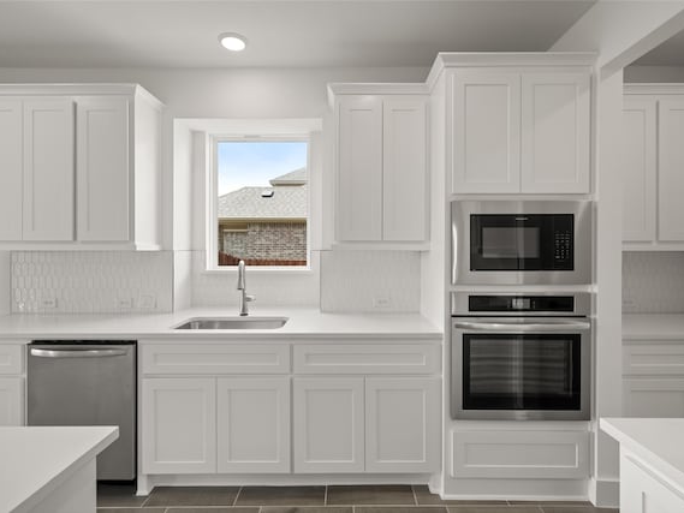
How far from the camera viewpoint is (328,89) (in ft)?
10.3

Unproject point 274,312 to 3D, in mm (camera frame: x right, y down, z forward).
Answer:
(-460, 386, 3506)

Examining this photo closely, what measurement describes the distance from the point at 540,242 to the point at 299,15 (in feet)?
5.68

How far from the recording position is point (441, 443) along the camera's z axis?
277 centimetres

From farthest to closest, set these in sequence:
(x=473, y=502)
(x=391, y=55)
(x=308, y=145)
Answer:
1. (x=308, y=145)
2. (x=391, y=55)
3. (x=473, y=502)

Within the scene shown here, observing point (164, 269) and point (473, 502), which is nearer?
point (473, 502)

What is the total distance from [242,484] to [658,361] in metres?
2.43

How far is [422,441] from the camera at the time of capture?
2783 millimetres

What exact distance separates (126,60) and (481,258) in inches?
101

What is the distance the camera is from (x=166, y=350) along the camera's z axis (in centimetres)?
277

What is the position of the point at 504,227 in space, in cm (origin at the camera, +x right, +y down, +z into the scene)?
(84, -15, 265)

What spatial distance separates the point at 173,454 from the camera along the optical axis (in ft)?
9.10

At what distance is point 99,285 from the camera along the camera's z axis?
11.6ft

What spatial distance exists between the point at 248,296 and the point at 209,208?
763 millimetres

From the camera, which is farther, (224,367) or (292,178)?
(292,178)

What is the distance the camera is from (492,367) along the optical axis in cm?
267

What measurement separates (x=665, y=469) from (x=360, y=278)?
100 inches

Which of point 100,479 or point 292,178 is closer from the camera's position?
point 100,479

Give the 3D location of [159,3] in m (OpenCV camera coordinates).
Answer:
(-0.93, -1.29, 2.61)

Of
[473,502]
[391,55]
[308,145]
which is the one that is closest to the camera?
[473,502]

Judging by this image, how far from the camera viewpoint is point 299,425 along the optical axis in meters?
2.78

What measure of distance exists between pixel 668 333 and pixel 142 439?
294 cm

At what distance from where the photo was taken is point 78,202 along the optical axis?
9.98 feet
